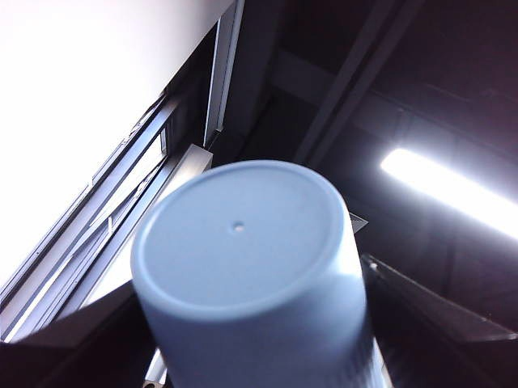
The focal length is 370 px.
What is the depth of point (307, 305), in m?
0.079
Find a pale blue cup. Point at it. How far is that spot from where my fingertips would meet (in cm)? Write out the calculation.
Where the fingertips would meet: pixel (264, 268), depth ~ 13.3 cm
Pale blue cup: pixel (242, 235), depth ~ 9.1 cm
Ahead = object depth - fingertip depth = 9.1 - 13.3 = -4.2 cm
Right of the fingertips ~ -0.6 cm
Down from the fingertips ~ -1.7 cm
Distance = sqrt(ahead**2 + right**2 + down**2) = sqrt((-4.2)**2 + (-0.6)**2 + (-1.7)**2) = 4.6 cm
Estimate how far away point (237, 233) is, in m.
0.092
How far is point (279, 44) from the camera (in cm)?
260.4
